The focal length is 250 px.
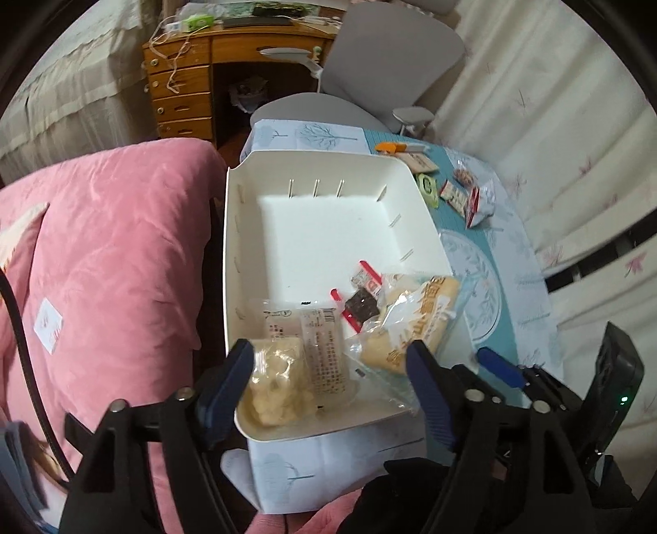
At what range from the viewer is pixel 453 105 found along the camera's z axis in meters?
0.597

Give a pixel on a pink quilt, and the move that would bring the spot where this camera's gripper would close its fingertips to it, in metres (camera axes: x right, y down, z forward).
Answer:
(115,247), offset (-0.447, -0.101, 0.264)

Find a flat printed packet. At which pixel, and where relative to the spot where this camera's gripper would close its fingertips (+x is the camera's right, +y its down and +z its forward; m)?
[327,353], offset (0.000, 0.041, 0.117)

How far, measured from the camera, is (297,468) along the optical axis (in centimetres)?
22.9

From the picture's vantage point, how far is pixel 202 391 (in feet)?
0.251

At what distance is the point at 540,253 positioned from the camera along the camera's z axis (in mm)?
467

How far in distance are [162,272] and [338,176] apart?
0.378m

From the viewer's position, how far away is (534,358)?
363mm

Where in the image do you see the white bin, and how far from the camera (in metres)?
[246, 230], 0.333 metres

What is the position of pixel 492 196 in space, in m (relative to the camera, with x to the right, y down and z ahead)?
(0.314, -0.154, 0.387)

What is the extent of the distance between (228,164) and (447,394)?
4.654ft

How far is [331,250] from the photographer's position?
349 mm

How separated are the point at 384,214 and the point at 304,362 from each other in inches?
10.98

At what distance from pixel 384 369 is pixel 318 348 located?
6.8 centimetres

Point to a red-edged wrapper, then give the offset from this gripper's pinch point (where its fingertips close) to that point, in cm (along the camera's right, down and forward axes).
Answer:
(361,302), offset (4.3, -0.5, 17.8)

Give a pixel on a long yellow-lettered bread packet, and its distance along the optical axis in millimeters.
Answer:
[415,316], 235 millimeters

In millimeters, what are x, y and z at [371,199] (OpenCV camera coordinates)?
(74, -130, 399)

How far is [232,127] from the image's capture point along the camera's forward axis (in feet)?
4.230

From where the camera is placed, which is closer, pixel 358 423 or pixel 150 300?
pixel 358 423

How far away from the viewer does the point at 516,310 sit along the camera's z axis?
393 mm

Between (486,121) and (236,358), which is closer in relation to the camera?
(236,358)

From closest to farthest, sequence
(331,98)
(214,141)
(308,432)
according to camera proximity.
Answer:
(308,432) < (331,98) < (214,141)
